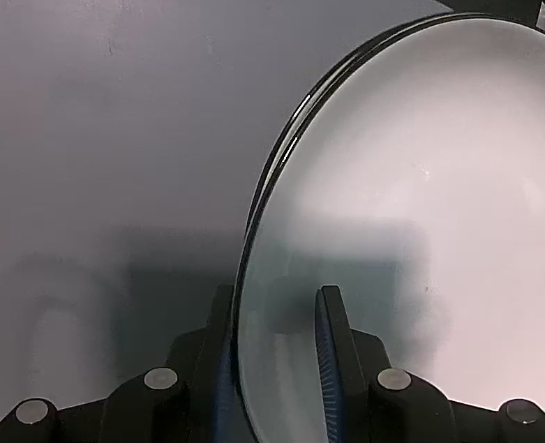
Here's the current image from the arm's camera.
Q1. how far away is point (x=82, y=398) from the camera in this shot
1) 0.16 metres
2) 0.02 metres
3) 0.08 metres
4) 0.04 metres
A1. 1)

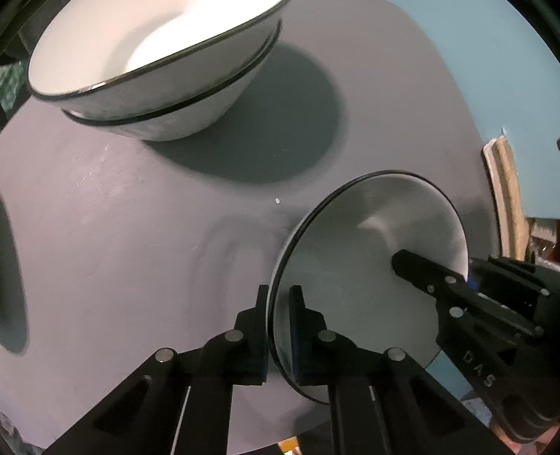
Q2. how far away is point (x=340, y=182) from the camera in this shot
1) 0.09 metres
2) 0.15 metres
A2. 2)

